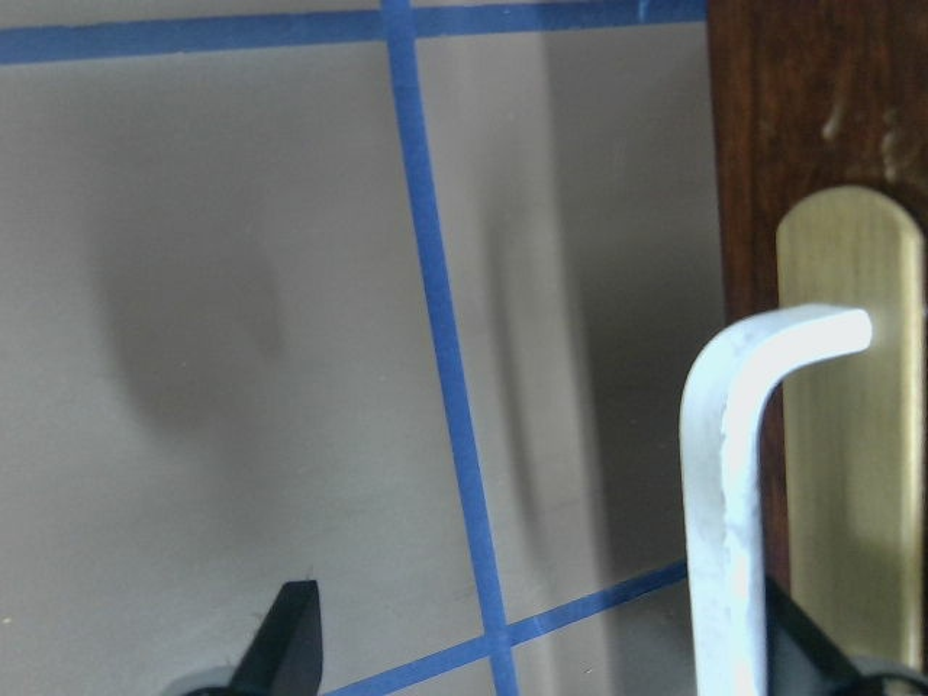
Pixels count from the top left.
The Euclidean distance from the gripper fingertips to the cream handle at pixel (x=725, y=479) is 5.9 cm.
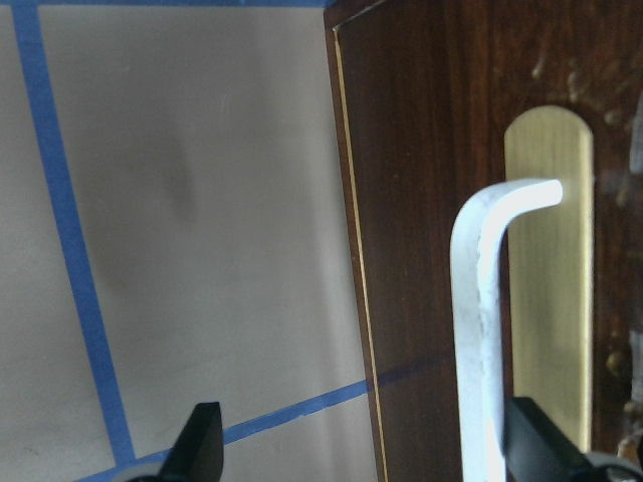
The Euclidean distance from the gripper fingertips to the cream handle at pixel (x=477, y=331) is 5.2 cm.
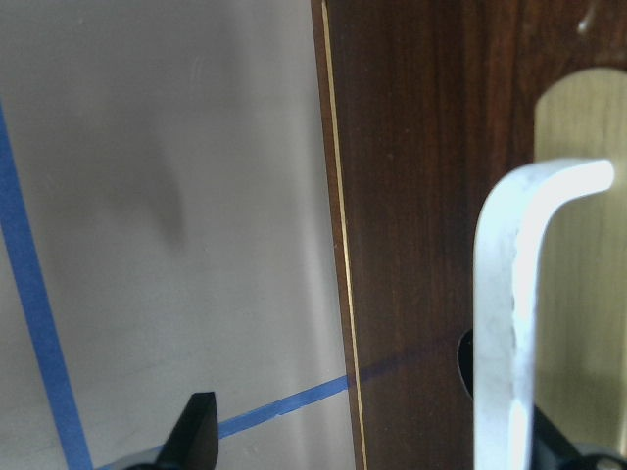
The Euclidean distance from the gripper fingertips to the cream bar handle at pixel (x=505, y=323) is 7.0 cm.
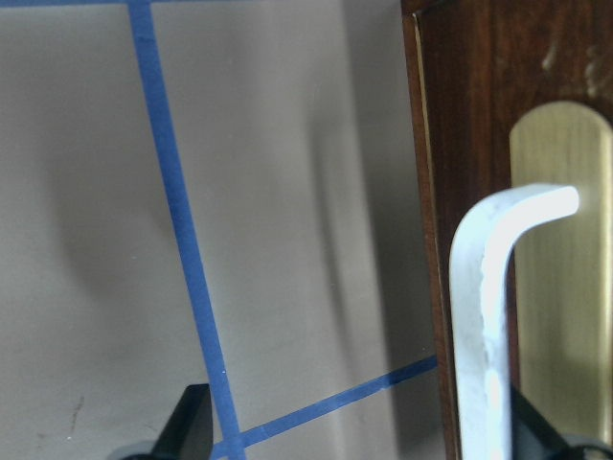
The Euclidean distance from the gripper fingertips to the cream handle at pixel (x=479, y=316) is 6.0 cm.
